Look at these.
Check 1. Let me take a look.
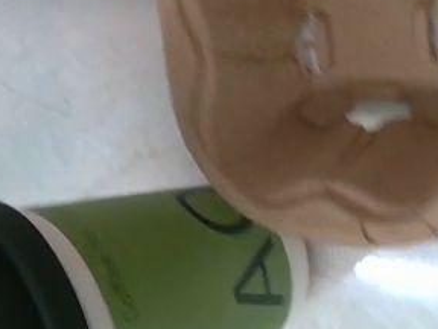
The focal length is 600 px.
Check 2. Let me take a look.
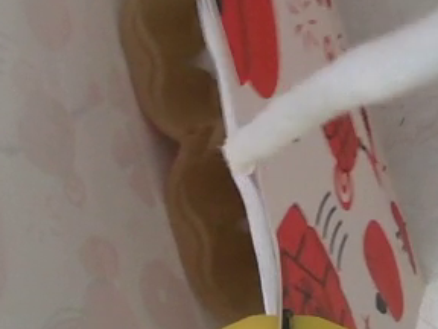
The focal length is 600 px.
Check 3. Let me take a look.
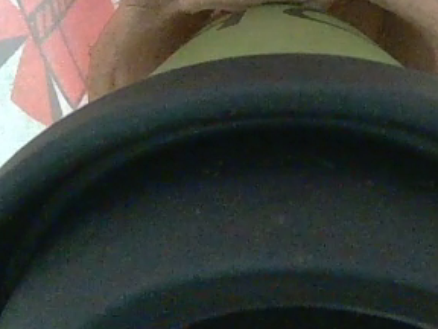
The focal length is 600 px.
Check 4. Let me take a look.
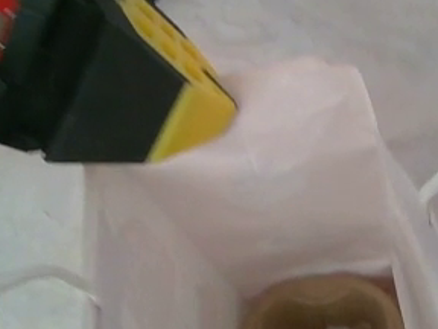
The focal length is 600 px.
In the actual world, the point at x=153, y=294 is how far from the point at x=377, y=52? about 34.7 centimeters
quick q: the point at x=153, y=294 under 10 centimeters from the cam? no
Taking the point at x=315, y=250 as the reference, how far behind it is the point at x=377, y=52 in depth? about 18.6 centimeters
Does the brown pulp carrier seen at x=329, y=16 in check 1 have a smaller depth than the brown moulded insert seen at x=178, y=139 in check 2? yes
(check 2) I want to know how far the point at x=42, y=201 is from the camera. about 24.3 centimeters
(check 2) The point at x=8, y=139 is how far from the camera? about 23.8 centimeters
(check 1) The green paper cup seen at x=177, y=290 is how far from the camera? about 17.0 centimeters
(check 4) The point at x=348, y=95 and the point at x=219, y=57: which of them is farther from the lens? the point at x=219, y=57
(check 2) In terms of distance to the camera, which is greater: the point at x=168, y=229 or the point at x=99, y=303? the point at x=168, y=229
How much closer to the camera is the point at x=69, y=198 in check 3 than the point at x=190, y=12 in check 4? 56.0 centimeters
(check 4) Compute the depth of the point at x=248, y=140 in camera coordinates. about 25.6 centimeters
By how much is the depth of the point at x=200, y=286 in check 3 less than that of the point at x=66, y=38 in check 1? 24.7 centimeters
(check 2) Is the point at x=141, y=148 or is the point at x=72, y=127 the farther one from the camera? the point at x=141, y=148
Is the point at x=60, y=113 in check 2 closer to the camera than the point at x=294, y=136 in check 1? no
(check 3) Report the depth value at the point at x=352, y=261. about 5.1 centimeters
